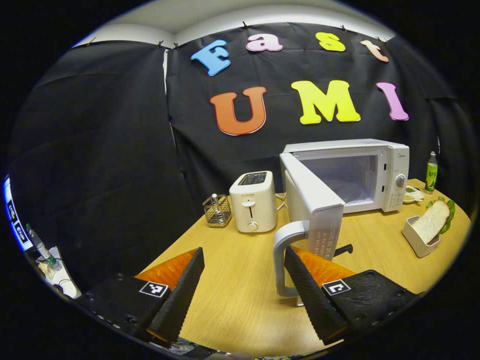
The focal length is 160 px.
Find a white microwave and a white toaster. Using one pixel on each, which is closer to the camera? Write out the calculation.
White microwave: at (361, 165), depth ≈ 46.3 cm
White toaster: at (252, 190), depth ≈ 40.8 cm
Depths: 40.8 < 46.3
Answer: white toaster
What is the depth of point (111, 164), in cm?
49.9
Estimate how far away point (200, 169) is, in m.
0.839
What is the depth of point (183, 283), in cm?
7.8
